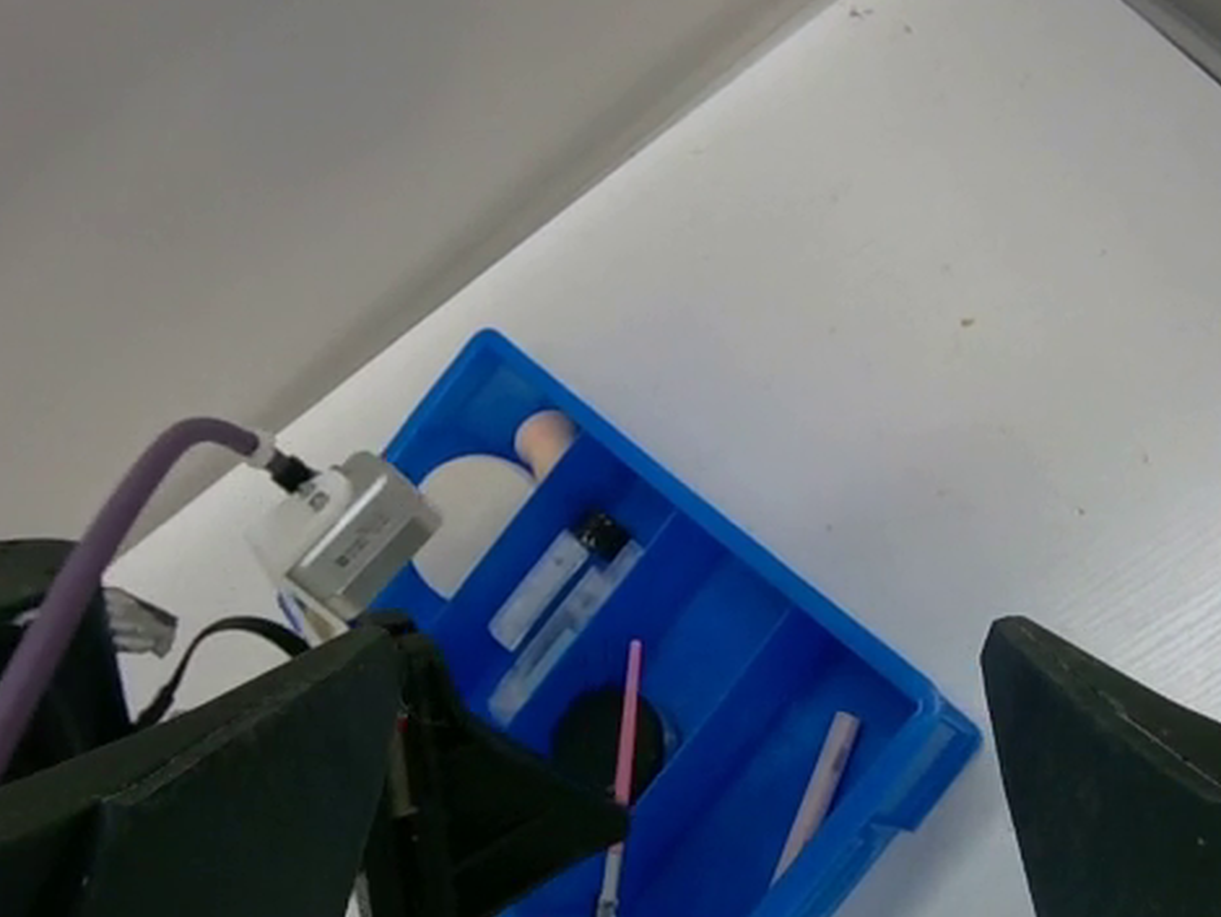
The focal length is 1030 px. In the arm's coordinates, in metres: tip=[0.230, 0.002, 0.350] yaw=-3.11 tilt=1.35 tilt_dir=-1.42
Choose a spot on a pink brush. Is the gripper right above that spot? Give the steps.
Pink brush: pixel (635, 648)
Where the gripper would land: (1097, 866)
Gap right in the picture ≈ -0.201 m
Gap up in the picture ≈ 0.114 m
Picture right, in the arm's axes = (cos(yaw), sin(yaw)) = (cos(-3.11), sin(-3.11)) = (-1.000, -0.032)
Picture up, in the arm's axes = (-sin(yaw), cos(yaw)) = (0.032, -1.000)
Move = gap right × picture right + gap up × picture up = -0.201 × (-1.000, -0.032) + 0.114 × (0.032, -1.000) = (0.205, -0.108) m
Target = tip + move = (0.230, 0.002) + (0.205, -0.108) = (0.435, -0.106) m
Length of the move = √(0.205² + (-0.108)²) = 0.232 m
Lined up (within 0.02 m)? 0.232 ≥ 0.02, so no
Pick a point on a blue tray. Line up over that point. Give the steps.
Blue tray: pixel (757, 661)
Where the gripper would land: (1097, 866)
Gap right in the picture ≈ -0.122 m
Gap up in the picture ≈ 0.089 m
Picture right, in the arm's axes = (cos(yaw), sin(yaw)) = (cos(-3.11), sin(-3.11)) = (-1.000, -0.032)
Picture up, in the arm's axes = (-sin(yaw), cos(yaw)) = (0.032, -1.000)
Move = gap right × picture right + gap up × picture up = -0.122 × (-1.000, -0.032) + 0.089 × (0.032, -1.000) = (0.125, -0.085) m
Target = tip + move = (0.230, 0.002) + (0.125, -0.085) = (0.355, -0.083) m
Length of the move = √(0.125² + (-0.085)²) = 0.151 m
Lined up before moving (within 0.02 m)? 0.151 ≥ 0.02, so no
